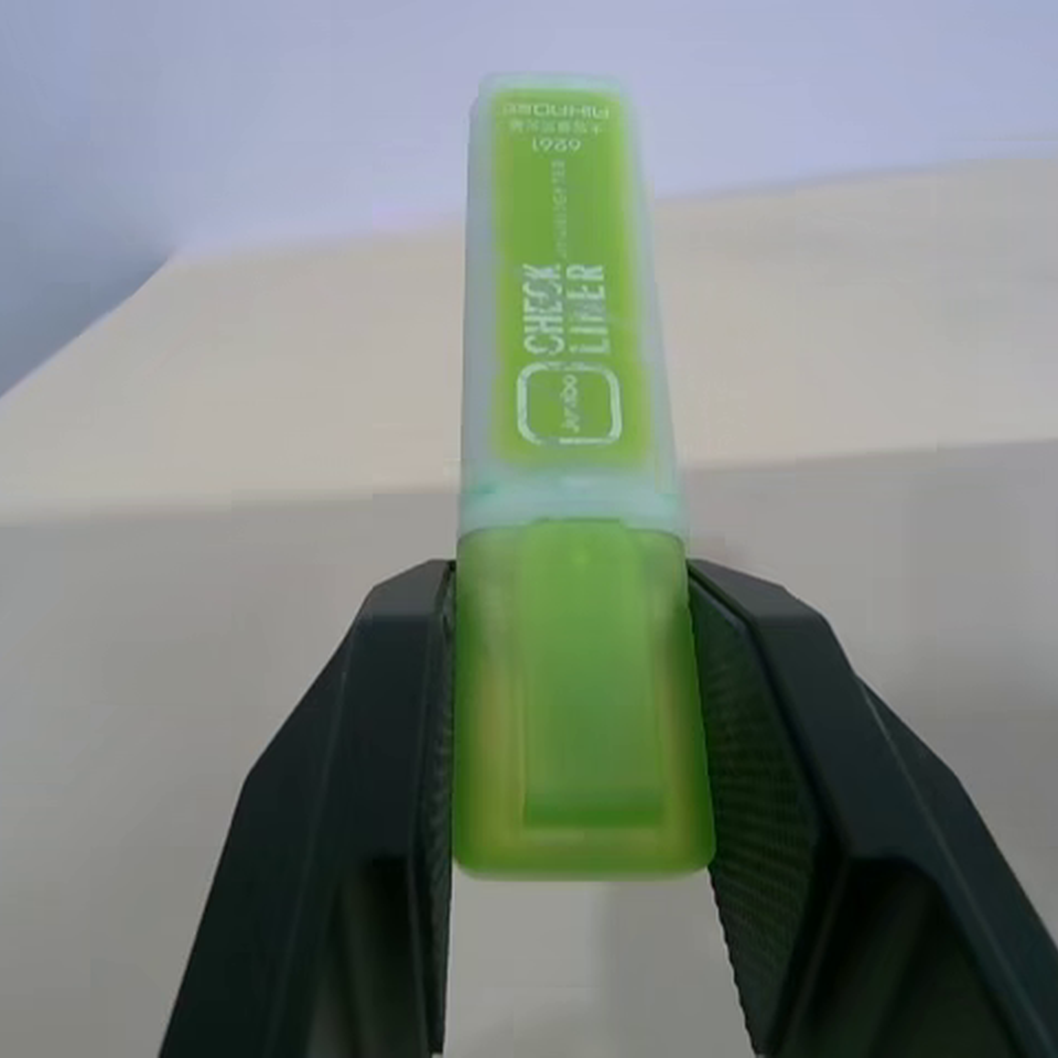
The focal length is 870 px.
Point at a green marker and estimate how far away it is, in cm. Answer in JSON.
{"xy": [580, 737], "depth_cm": 8.5}
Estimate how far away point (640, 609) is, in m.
0.091
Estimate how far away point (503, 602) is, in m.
0.092
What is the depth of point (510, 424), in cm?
10.3
